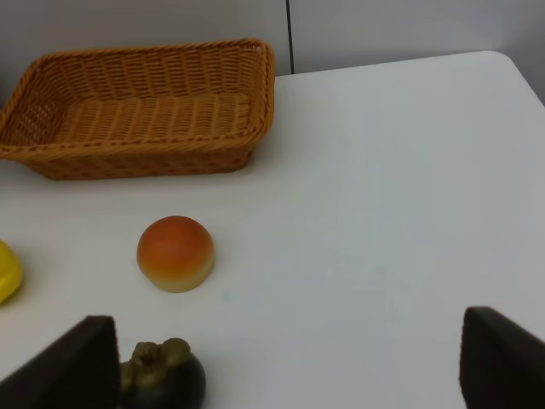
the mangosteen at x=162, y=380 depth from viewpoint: 34.4 centimetres
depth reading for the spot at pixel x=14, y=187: 57.5 centimetres
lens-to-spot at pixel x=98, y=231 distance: 51.9 centimetres
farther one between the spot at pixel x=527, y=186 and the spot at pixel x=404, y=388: the spot at pixel x=527, y=186
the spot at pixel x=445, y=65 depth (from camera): 66.4 centimetres
